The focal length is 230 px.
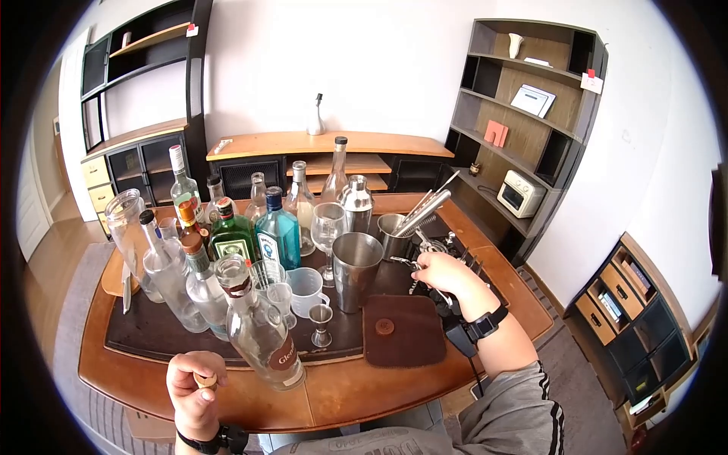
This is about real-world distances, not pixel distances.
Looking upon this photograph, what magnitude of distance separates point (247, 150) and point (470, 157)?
1.950 m

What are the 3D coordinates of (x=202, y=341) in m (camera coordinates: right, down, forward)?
(-0.359, 0.253, 0.344)

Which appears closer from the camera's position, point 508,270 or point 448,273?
point 448,273

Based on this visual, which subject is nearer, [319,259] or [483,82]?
[319,259]

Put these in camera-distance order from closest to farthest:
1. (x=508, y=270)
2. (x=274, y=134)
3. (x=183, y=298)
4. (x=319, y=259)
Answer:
(x=183, y=298)
(x=319, y=259)
(x=508, y=270)
(x=274, y=134)

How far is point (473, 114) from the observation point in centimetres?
201.8

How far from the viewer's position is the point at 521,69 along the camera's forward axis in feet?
4.265

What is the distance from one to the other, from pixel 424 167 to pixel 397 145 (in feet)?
0.942

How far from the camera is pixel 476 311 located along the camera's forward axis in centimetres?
34.3

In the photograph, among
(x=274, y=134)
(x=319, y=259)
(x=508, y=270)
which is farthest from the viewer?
(x=274, y=134)

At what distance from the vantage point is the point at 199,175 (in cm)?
130.3

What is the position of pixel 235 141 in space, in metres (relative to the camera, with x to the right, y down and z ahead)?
(-0.953, -0.557, 1.340)

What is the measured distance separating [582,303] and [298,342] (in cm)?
195.9

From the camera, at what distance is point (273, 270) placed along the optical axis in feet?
1.562

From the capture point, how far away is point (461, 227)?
2.682 feet

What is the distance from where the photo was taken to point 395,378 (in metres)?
0.367

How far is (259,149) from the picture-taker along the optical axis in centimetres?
128.6

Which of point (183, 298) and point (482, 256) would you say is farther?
point (482, 256)

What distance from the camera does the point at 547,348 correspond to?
1.253 metres

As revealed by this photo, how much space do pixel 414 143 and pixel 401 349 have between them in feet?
5.064

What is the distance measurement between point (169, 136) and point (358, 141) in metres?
1.417

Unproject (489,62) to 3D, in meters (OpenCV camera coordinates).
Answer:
(1.013, -1.387, 1.493)

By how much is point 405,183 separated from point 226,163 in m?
1.314
